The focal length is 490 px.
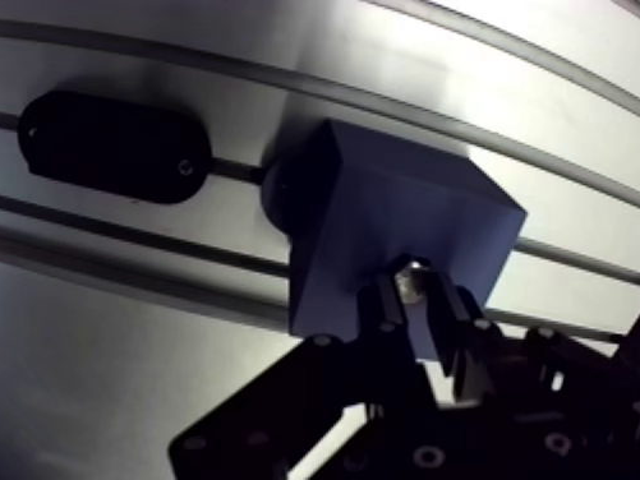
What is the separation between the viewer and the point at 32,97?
21.2 centimetres

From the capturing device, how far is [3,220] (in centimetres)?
24.7

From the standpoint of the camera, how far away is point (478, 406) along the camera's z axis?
0.105 m

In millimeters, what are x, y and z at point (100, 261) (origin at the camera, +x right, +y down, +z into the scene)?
(-127, 12, 263)

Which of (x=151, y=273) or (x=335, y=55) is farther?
(x=151, y=273)

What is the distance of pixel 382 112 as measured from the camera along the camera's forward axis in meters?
0.232

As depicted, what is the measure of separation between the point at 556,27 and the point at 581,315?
0.187 m

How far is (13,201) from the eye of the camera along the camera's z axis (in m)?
0.245

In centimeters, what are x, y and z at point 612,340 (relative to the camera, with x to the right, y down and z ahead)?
(21.4, 7.3, 30.7)

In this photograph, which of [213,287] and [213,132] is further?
[213,287]

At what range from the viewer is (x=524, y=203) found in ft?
0.823

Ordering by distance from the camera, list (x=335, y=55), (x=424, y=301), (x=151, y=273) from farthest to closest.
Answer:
1. (x=151, y=273)
2. (x=335, y=55)
3. (x=424, y=301)

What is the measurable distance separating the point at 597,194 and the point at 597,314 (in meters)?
0.092

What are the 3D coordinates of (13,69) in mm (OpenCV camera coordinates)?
(-157, -88, 204)

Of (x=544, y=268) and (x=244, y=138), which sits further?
(x=544, y=268)

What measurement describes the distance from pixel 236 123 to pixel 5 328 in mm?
205

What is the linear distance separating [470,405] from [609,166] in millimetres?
203

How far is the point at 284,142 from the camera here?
233 mm

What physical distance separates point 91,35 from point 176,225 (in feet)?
0.359

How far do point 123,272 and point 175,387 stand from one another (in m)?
0.082

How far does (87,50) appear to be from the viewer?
0.204 metres

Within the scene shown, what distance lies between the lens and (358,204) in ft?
0.570

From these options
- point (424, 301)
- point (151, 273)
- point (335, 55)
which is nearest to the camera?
point (424, 301)
